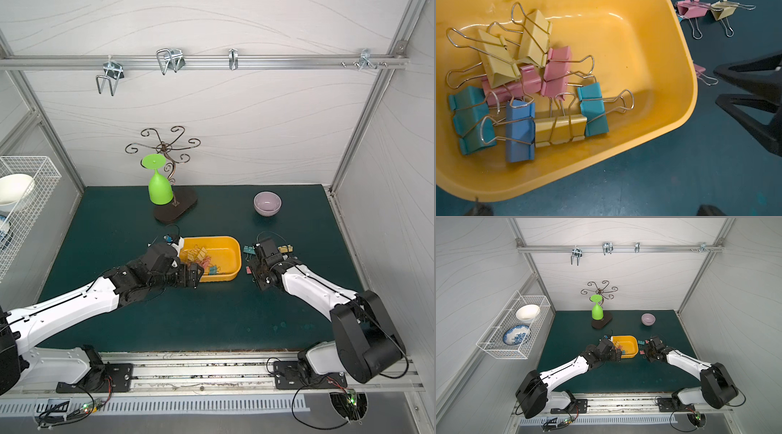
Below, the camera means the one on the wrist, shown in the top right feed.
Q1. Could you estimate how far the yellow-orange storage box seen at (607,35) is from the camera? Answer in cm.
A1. 26.6

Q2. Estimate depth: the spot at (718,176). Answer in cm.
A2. 31.4

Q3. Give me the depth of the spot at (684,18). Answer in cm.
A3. 33.1

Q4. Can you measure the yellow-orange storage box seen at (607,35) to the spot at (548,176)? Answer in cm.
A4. 17.8

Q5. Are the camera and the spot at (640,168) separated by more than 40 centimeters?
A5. No.

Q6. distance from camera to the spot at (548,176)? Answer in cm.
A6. 15.2

